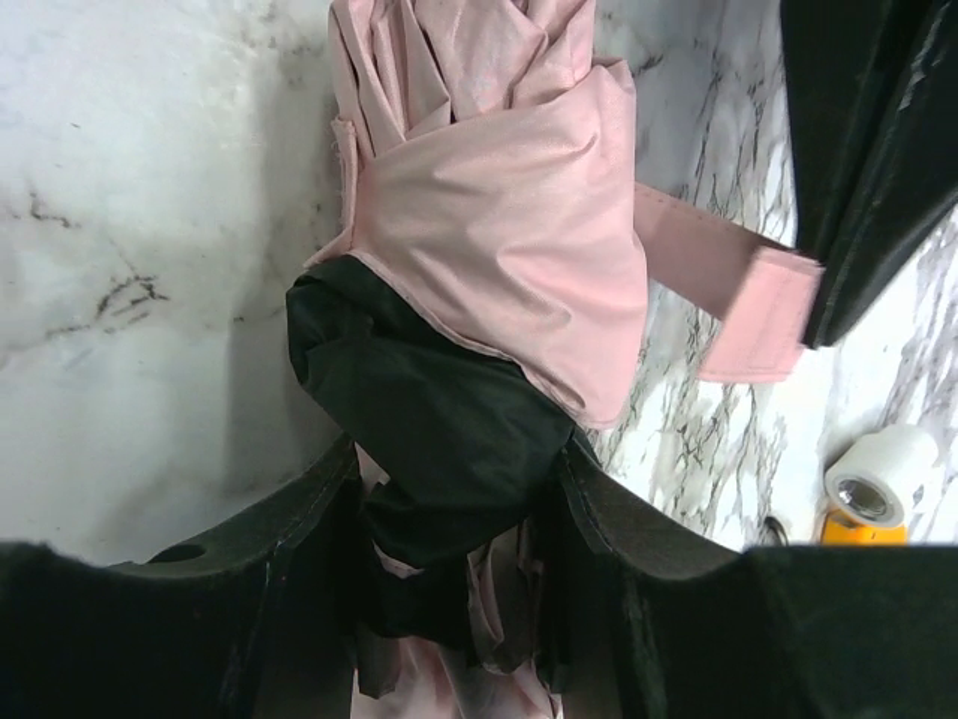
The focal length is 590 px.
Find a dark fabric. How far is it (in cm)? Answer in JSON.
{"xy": [464, 435], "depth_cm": 10.1}
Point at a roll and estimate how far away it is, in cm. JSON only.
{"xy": [876, 478], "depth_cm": 27.3}
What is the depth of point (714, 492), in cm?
24.8
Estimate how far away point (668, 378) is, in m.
0.213
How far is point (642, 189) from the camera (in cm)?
14.6
